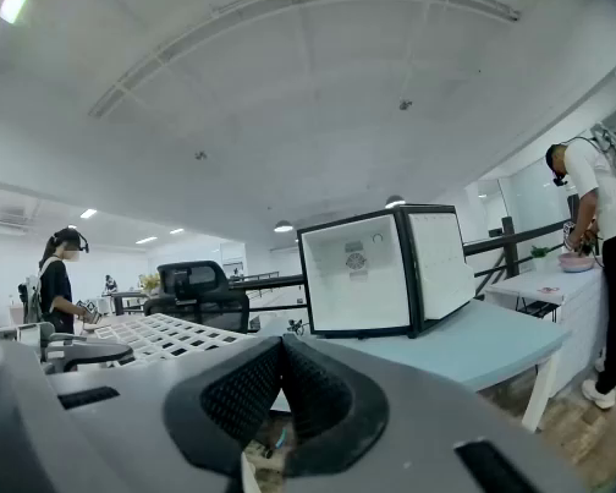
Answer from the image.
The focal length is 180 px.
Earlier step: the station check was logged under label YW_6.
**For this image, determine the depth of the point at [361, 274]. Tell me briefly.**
I'd say 0.86 m.

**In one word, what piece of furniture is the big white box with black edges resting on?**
Table

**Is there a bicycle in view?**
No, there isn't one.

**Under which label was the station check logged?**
YW_6

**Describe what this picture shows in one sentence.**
A gripper's dark jaws are in the foreground of a bright white room, with a black-edged white box on a pale blue table, an office chair, and people wearing headgear working on either side.

